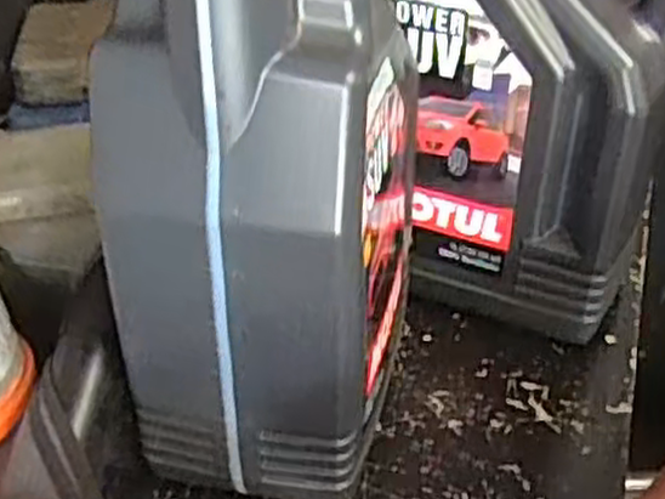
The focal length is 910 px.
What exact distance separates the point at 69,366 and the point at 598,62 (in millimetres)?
366

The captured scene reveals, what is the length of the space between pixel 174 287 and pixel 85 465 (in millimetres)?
106

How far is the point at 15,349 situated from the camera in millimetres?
580

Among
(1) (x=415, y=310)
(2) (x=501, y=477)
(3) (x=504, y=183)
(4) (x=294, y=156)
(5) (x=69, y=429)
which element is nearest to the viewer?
(4) (x=294, y=156)

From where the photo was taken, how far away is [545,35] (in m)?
0.566

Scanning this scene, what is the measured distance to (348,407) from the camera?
0.498 m

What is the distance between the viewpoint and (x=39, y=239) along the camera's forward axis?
71.7 cm

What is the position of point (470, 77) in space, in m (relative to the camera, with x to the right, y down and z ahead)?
(0.091, -0.113, 0.604)

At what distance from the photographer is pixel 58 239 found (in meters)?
0.719

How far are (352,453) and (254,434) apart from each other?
0.058m

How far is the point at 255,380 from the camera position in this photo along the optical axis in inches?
19.18

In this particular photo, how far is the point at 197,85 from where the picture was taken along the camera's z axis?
1.343 ft

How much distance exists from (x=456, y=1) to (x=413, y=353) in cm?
24.8

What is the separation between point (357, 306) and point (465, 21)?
0.225 metres

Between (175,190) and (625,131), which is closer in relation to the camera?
(175,190)

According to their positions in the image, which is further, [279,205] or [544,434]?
[544,434]

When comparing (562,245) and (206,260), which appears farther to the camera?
(562,245)

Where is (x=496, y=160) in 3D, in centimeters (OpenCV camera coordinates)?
(11.2, -6.0, 62.3)

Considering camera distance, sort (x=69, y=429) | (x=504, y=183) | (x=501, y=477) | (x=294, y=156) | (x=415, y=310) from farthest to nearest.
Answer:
(x=415, y=310) → (x=504, y=183) → (x=501, y=477) → (x=69, y=429) → (x=294, y=156)

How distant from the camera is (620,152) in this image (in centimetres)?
61.5

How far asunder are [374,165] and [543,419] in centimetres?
24.4

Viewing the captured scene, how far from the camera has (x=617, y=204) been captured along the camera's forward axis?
24.85 inches

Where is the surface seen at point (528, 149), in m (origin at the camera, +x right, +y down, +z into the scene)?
(0.133, -0.067, 0.617)
